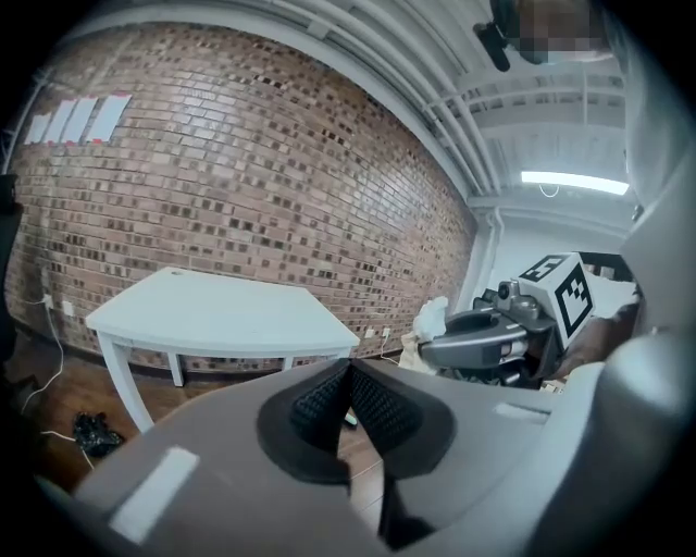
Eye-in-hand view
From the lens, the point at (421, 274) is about 178.0 cm away.
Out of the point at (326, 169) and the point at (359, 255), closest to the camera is the point at (326, 169).
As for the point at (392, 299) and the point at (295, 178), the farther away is the point at (392, 299).
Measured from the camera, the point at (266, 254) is 88.0 cm away.
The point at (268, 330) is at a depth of 44.7 cm.
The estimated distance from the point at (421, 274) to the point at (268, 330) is 172.8 cm.
